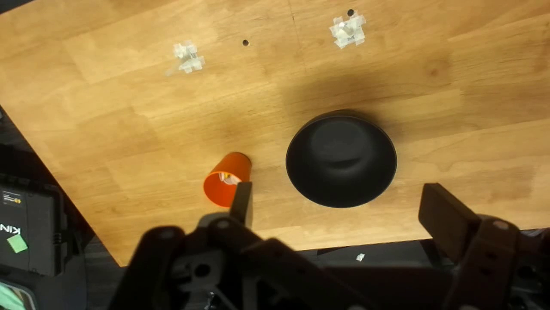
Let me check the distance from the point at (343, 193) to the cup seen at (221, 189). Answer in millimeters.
Around 220 millimeters, point to point.
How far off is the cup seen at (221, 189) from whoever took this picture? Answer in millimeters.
580 millimeters or so.
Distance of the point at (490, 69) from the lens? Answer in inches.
Roughly 18 inches.
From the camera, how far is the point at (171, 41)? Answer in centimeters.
I'd estimate 50 centimeters.
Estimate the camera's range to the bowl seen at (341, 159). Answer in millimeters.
It's 557 millimeters away.
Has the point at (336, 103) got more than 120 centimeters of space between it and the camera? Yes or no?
no
